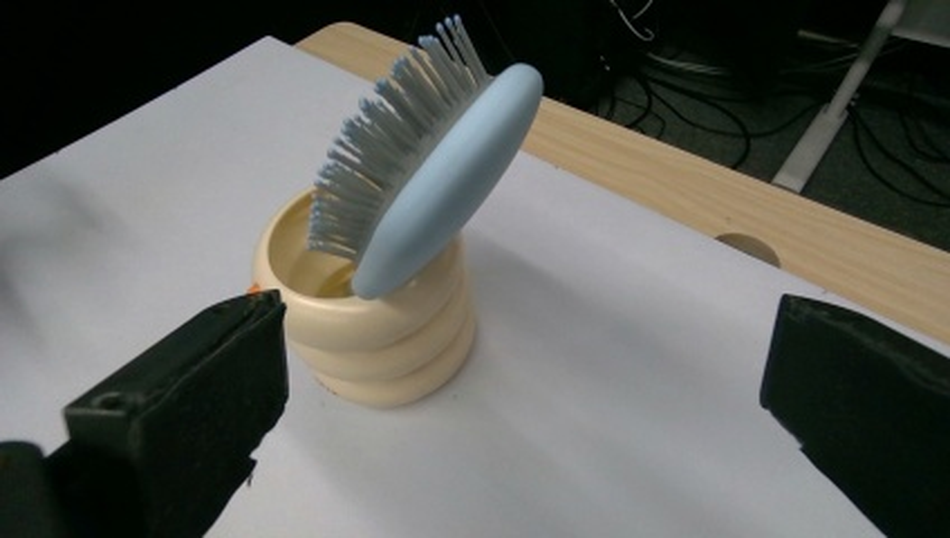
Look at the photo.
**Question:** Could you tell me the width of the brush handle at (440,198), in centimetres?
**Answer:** 1.8 centimetres, roughly.

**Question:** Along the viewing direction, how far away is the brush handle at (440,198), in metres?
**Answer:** Close to 0.120 metres.

